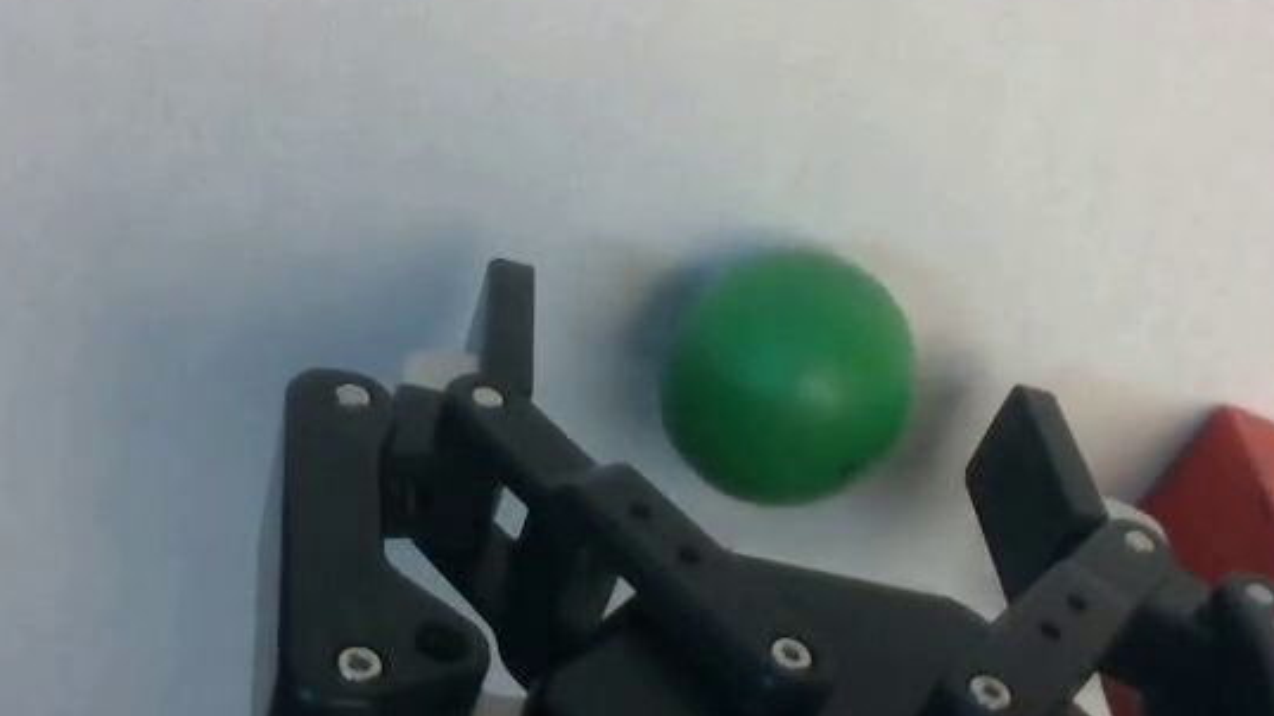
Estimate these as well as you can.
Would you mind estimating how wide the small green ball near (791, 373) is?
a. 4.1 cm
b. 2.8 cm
a
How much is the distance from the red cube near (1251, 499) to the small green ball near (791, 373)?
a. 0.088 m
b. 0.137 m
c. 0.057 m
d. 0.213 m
a
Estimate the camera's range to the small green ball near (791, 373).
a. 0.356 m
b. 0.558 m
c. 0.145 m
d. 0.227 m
d
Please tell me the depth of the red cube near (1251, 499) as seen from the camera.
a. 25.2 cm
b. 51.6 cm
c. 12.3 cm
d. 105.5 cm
a
